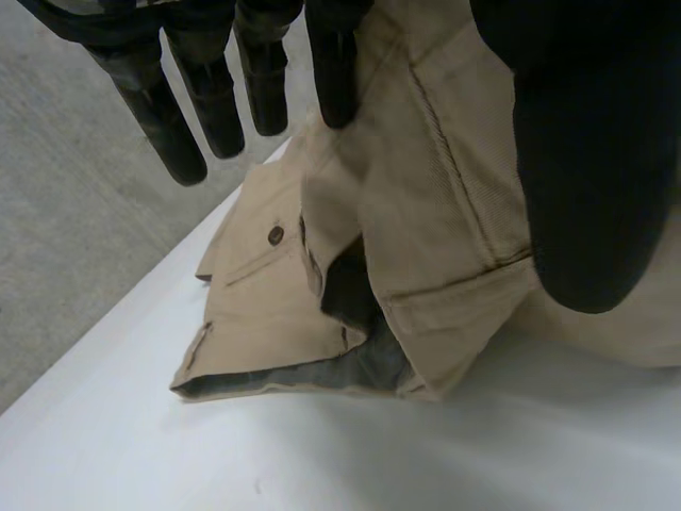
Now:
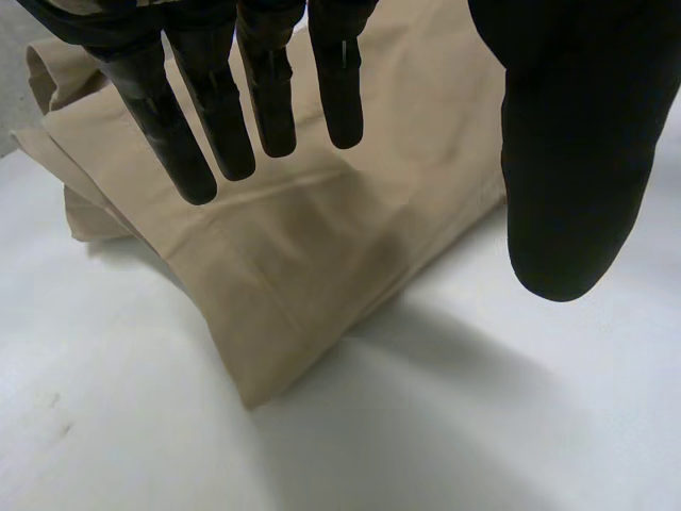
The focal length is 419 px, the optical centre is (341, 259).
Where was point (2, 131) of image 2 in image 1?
[49, 341]
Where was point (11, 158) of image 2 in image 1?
[58, 367]
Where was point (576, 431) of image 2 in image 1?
out of view
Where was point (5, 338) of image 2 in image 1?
out of view
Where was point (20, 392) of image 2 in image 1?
out of view
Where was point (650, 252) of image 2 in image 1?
out of view
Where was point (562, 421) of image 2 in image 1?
out of view
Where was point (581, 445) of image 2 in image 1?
out of view
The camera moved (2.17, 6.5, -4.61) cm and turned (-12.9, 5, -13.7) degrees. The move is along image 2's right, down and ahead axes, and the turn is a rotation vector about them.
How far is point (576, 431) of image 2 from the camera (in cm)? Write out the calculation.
In image 1: out of view, so can't triangulate
Estimated depth ≈ 24.8 cm
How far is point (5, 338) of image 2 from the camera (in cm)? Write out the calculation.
In image 1: out of view, so can't triangulate
Estimated depth ≈ 33.6 cm
